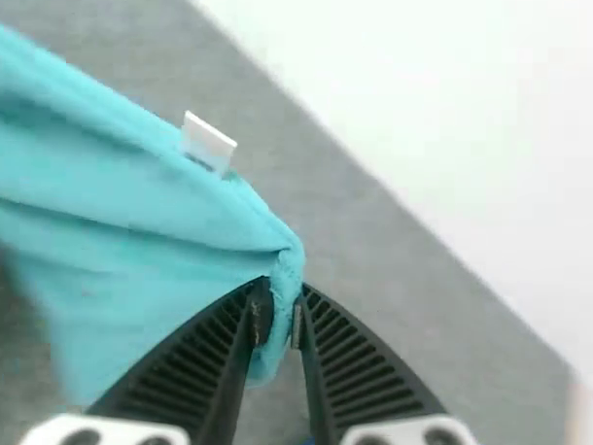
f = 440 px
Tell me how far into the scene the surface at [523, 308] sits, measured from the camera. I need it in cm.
Approximately 61 cm.
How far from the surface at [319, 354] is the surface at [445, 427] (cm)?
Approximately 3 cm.
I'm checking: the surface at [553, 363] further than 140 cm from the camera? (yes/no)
No.
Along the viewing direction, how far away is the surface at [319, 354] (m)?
Approximately 0.10 m.
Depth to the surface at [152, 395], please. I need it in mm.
Approximately 84 mm.
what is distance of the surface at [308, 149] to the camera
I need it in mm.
Approximately 533 mm.
